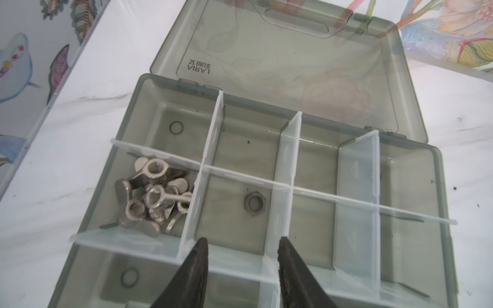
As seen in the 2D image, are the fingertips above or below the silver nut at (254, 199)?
Below.

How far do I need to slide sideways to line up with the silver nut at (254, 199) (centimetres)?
1.3 cm to the right.

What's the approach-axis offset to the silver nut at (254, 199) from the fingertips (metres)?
0.083 m.

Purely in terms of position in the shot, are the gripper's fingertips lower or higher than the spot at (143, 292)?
Higher.

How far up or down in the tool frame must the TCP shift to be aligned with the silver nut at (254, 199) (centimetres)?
4.1 cm down.

